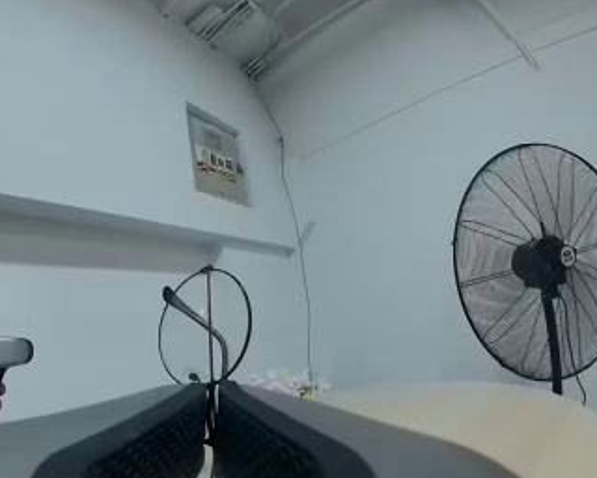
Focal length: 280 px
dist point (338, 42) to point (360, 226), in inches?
57.9 in

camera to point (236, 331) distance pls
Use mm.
1270 mm

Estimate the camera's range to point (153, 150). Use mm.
1076 mm

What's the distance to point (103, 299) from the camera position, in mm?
838 mm

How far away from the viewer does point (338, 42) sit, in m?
2.046 m

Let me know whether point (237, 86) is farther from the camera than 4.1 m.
no

